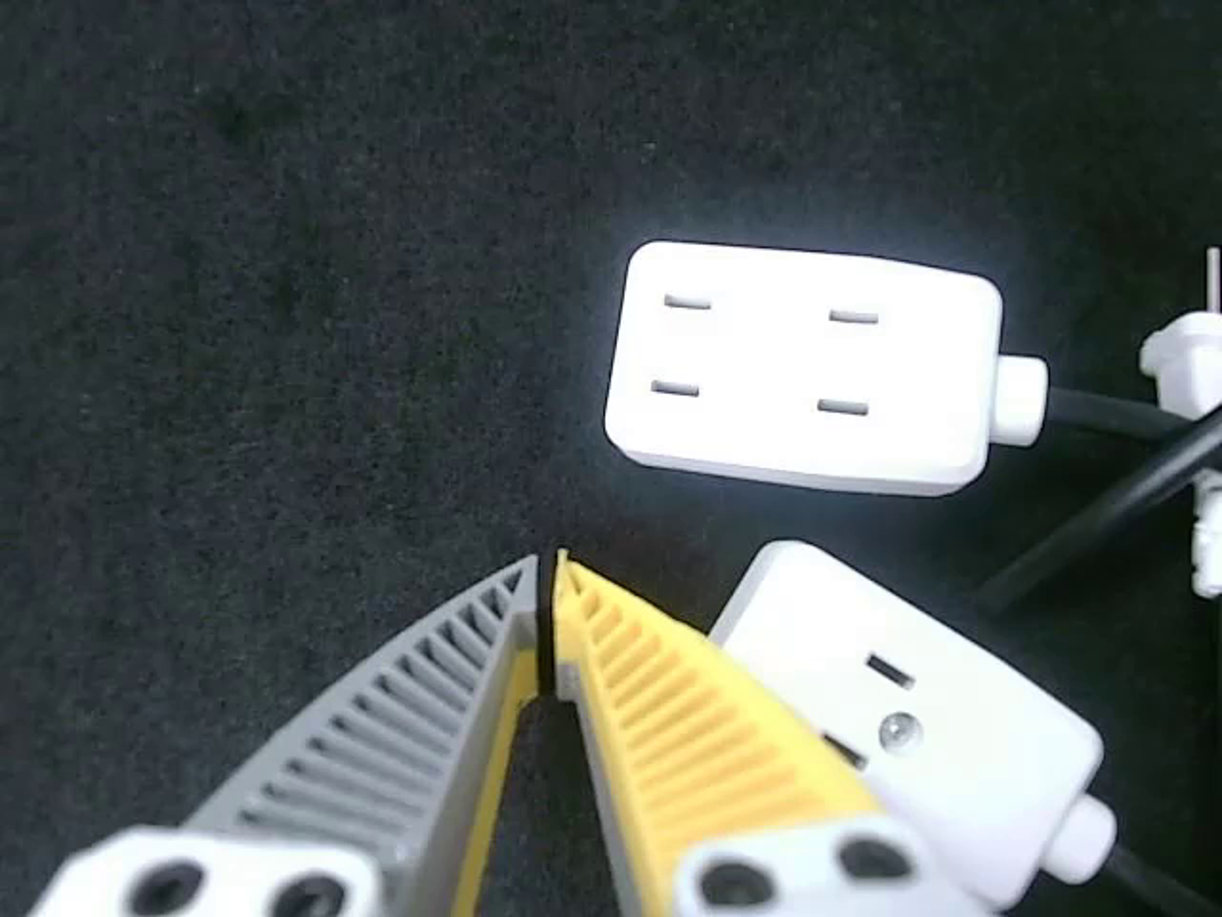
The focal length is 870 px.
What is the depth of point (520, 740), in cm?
13.4
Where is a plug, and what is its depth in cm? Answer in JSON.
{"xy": [783, 367], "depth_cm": 11.5}
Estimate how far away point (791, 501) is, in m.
0.135
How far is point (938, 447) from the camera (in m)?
0.112
